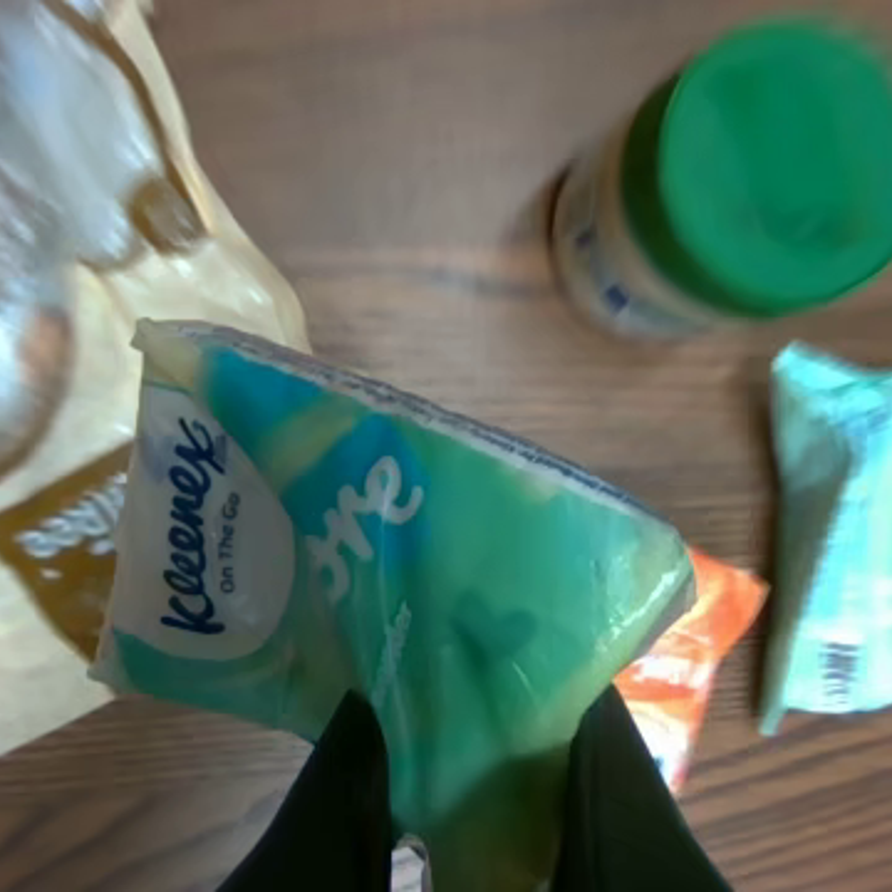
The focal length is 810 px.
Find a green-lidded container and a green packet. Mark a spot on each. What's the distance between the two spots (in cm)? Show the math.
Green-lidded container: pixel (742, 206), depth ≈ 17.8 cm
Green packet: pixel (885, 434), depth ≈ 23.5 cm
Gap across the image ≈ 8.1 cm
Depth gap = 23.5 - 17.8 = 5.7 cm
Straight-line distance = sqrt(gap across the image^2 + depth gap^2) = sqrt(8.1^2 + 5.7^2) = 9.9 cm
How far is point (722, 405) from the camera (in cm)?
26.8
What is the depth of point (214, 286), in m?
0.221
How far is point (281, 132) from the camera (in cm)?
24.4
